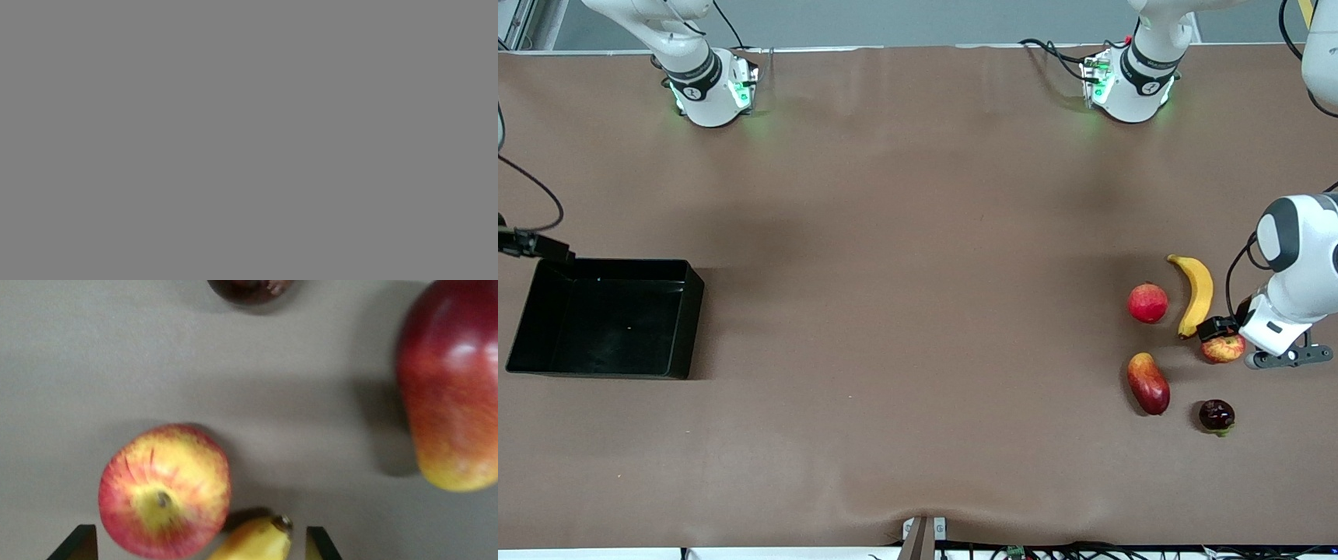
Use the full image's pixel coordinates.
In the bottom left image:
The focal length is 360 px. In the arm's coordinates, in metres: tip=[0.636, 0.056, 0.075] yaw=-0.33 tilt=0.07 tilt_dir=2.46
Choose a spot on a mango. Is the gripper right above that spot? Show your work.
Mango: at (459, 377)
Spot straight below the gripper: (205, 530)
Offset right in the picture: about 0.127 m
Offset up in the picture: about 0.075 m
Picture right, in the arm's axes = (cos(yaw), sin(yaw)) = (cos(-0.33), sin(-0.33)) = (0.946, -0.324)
Picture up, in the arm's axes = (-sin(yaw), cos(yaw)) = (0.324, 0.946)
Move = offset right * picture right + offset up * picture up = 0.127 * (0.946, -0.324) + 0.075 * (0.324, 0.946) = (0.144, 0.030) m
Goal = tip + move = (0.636, 0.056) + (0.144, 0.030) = (0.780, 0.086) m
Length of the move = sqrt(0.144^2 + 0.030^2) = 0.147 m
Lined up (within 0.02 m)? 0.147 >= 0.02, so no
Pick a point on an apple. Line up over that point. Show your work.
Apple: at (164, 491)
Spot straight below the gripper: (205, 530)
Offset right in the picture: about -0.020 m
Offset up in the picture: about 0.022 m
Picture right, in the arm's axes = (cos(yaw), sin(yaw)) = (cos(-0.33), sin(-0.33)) = (0.946, -0.324)
Picture up, in the arm's axes = (-sin(yaw), cos(yaw)) = (0.324, 0.946)
Move = offset right * picture right + offset up * picture up = -0.020 * (0.946, -0.324) + 0.022 * (0.324, 0.946) = (-0.012, 0.027) m
Goal = tip + move = (0.636, 0.056) + (-0.012, 0.027) = (0.624, 0.083) m
Length of the move = sqrt((-0.012)^2 + 0.027^2) = 0.030 m
Lined up before the move (within 0.02 m)? 0.030 >= 0.02, so no
